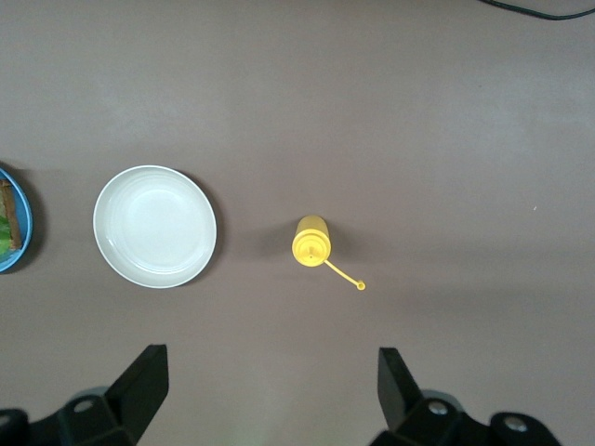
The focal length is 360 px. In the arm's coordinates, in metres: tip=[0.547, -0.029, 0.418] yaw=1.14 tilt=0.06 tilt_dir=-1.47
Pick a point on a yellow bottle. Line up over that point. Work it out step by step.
Yellow bottle: at (310, 246)
Spot straight below the gripper: (300, 239)
Offset right in the image: about 0.013 m
Offset up in the image: about -0.008 m
Image right, in the arm's axes = (cos(yaw), sin(yaw)) = (cos(1.14), sin(1.14)) = (0.418, 0.909)
Image up, in the arm's axes = (-sin(yaw), cos(yaw)) = (-0.909, 0.418)
Move = offset right * image right + offset up * image up = 0.013 * (0.418, 0.909) + (-0.008) * (-0.909, 0.418) = (0.013, 0.008) m
New position = tip + move = (0.547, -0.029) + (0.013, 0.008) = (0.560, -0.021) m
Distance to move = sqrt(0.013^2 + 0.008^2) = 0.015 m
Lined up before the move (within 0.02 m)? 0.015 < 0.02, so yes
